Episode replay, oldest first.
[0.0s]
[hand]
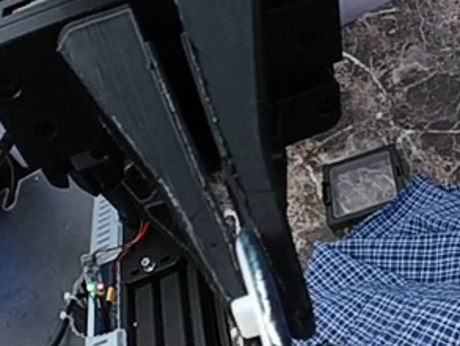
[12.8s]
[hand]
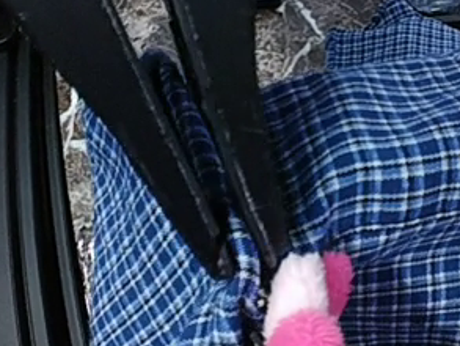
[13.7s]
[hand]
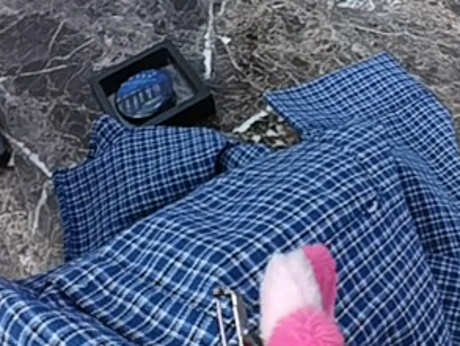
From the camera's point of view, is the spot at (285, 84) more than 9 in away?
Yes.

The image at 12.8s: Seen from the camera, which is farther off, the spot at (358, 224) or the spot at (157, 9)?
spot at (157, 9)

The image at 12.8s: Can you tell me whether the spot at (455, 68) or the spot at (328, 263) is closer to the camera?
spot at (328, 263)

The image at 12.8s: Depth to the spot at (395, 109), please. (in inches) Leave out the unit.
4.3

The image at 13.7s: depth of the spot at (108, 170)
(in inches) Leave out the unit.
12.7

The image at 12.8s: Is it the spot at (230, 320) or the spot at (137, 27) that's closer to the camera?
spot at (230, 320)

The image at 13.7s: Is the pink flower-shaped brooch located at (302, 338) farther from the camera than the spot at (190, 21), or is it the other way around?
spot at (190, 21)

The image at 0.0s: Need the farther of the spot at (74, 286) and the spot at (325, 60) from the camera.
spot at (74, 286)

